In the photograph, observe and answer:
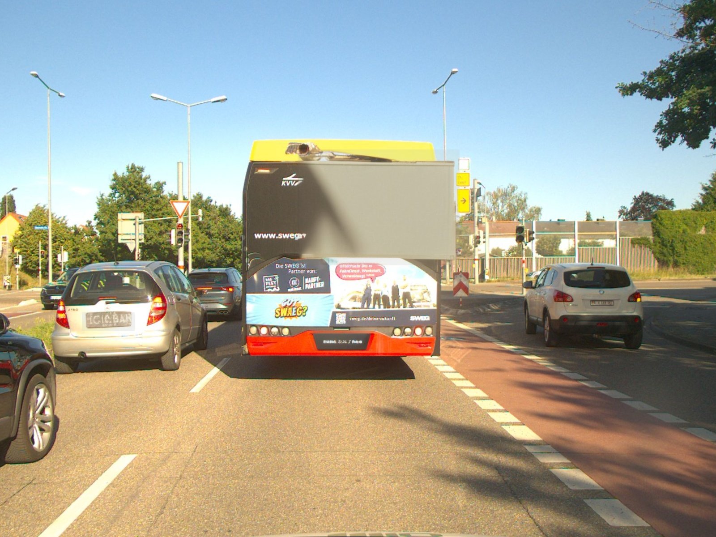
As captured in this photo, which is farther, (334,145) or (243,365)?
(243,365)

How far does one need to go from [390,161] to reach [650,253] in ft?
208

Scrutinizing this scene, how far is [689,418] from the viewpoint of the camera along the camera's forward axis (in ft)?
24.7

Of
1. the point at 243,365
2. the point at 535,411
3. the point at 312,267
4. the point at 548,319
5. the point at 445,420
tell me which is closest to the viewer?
the point at 445,420

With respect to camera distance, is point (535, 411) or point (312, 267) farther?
point (312, 267)

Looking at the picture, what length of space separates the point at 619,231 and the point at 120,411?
64480 mm

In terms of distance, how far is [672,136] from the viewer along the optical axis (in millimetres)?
15412

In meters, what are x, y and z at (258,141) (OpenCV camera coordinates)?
(-1.26, -1.55, 9.17)

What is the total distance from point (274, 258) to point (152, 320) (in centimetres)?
240

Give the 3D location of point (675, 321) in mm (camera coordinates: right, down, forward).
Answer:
(7874, 1265, 18025)

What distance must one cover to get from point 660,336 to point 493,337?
3734 mm

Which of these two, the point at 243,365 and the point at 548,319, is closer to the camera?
the point at 243,365

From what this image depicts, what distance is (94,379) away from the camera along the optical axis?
1006 cm

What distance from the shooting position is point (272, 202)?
355 inches

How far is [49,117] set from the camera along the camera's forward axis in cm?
4401

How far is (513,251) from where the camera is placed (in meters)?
65.7

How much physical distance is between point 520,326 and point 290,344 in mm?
10455

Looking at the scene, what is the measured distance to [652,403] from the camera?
8.32m

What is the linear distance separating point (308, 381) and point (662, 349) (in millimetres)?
7645

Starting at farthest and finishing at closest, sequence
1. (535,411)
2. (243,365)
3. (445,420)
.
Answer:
1. (243,365)
2. (535,411)
3. (445,420)

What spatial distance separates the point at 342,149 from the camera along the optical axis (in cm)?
907

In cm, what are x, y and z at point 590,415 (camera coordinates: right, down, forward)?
(242, 146, 757)

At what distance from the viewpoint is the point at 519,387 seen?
9.20 meters
